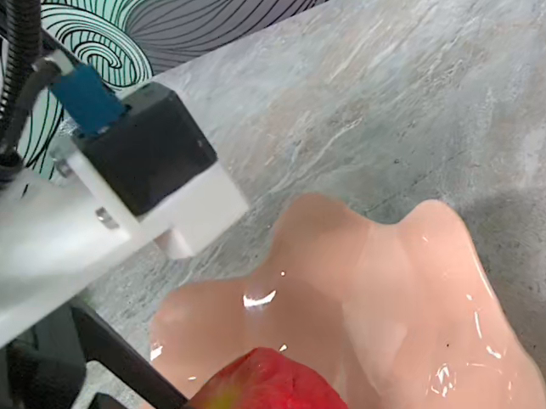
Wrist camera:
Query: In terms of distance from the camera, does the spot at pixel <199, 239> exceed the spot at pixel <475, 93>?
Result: No.
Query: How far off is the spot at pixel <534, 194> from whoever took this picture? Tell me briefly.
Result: Approximately 29.1 cm.
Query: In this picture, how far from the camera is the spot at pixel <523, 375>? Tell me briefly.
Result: Close to 17.7 cm.
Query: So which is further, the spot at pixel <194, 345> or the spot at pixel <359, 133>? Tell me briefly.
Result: The spot at pixel <359, 133>, I'd say.
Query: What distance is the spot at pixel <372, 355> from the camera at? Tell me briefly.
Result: It's about 29.2 cm away.
